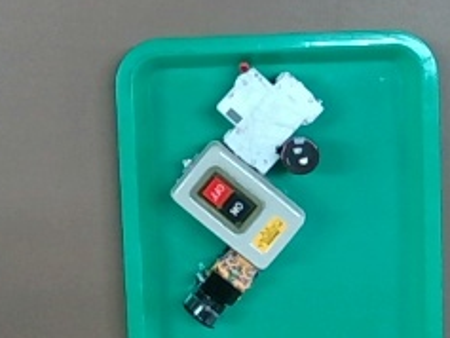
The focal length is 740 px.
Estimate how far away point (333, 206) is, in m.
0.633
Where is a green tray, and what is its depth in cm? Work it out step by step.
Location: (335, 333)
Endpoints: (125, 237), (440, 226)
Span in pixels = √((440 - 125)² + (237 - 226)²) = 315 px
Actual span ≈ 26.1 cm
Depth = focal length · actual span / span in pixels = 740 · 26.1 / 315 = 61.3 cm
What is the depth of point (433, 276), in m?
0.615
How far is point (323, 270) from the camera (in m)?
0.637
